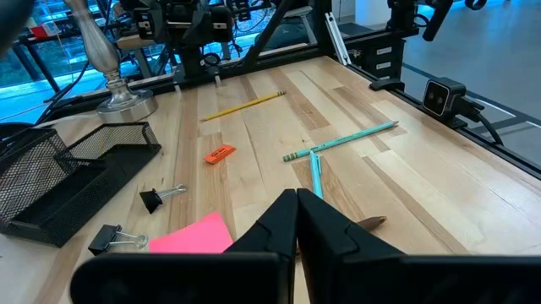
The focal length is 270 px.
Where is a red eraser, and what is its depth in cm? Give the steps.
Location: (226, 149)
Edge pixels: (208, 161), (231, 146)
Apparent size = sqrt((231 - 208)^2 + (161 - 146)^2) = 27 px
Real size ≈ 4.4 cm
Distance = focal length * real size / apparent size = 270 * 4.4 / 27 = 44.0 cm
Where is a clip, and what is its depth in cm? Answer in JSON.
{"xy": [102, 243], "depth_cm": 29.5}
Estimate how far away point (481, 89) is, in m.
2.26
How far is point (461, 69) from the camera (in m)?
2.63
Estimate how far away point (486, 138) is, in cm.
35.3
